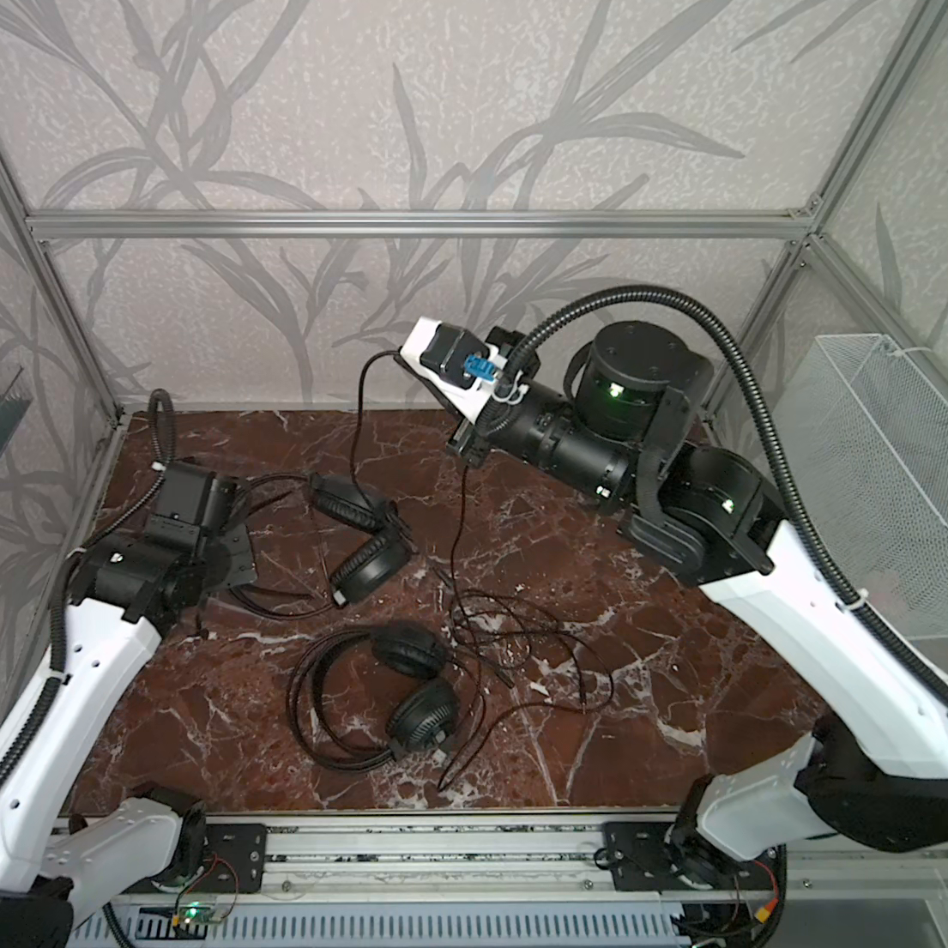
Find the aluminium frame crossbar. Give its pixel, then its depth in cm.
(45, 227), 95.6 cm
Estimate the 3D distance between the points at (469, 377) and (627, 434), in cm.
10.4
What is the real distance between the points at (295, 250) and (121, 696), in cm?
75.2
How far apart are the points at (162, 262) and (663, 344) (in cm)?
88.1
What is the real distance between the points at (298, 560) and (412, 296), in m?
0.49
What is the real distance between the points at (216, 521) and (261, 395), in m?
0.71
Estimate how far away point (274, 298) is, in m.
1.09
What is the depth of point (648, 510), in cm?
39.7
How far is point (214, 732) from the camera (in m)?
0.85
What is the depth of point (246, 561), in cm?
67.7
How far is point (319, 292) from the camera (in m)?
1.09
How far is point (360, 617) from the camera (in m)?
0.96
